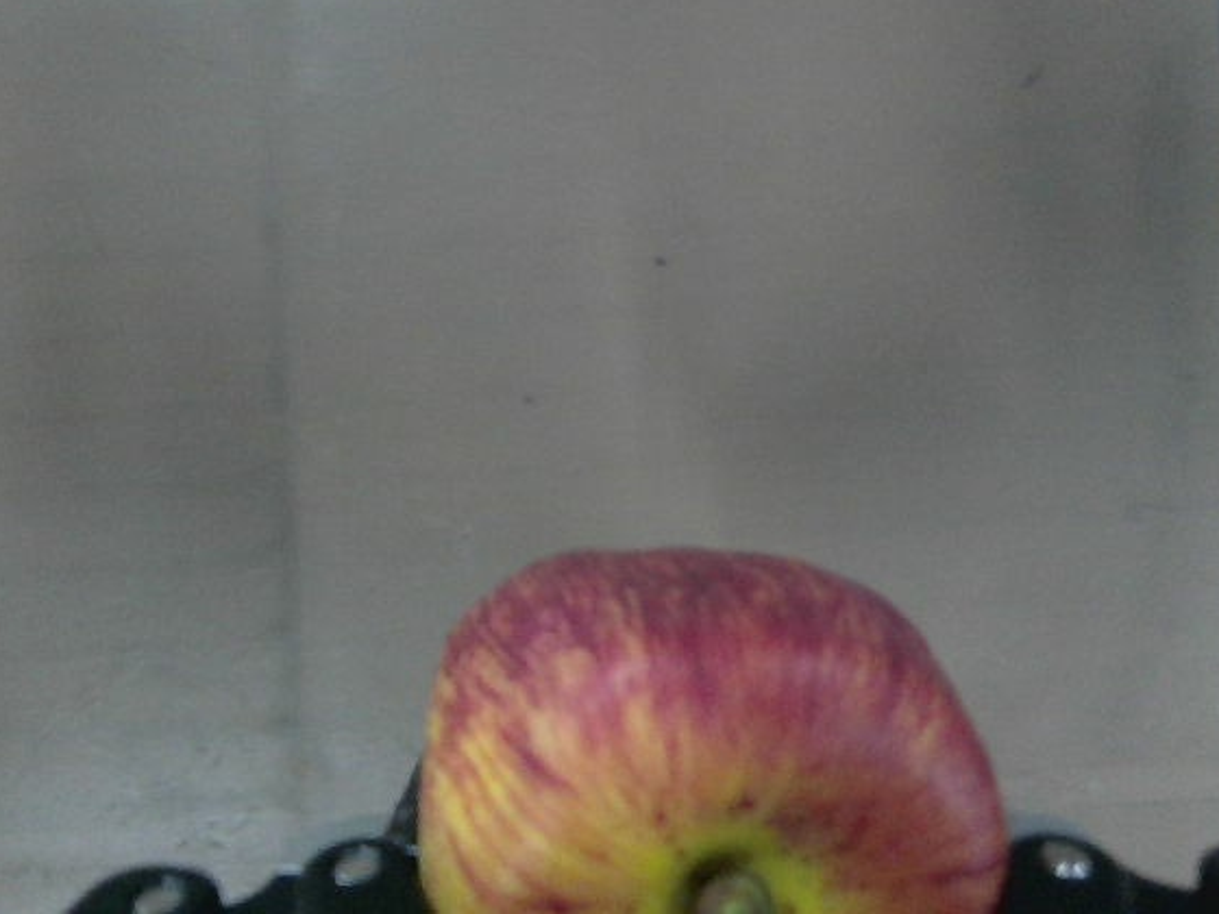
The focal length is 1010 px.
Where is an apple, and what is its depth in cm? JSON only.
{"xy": [712, 743], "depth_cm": 9.9}
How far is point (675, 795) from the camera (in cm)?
9.8
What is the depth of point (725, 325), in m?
0.255
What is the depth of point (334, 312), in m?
0.255
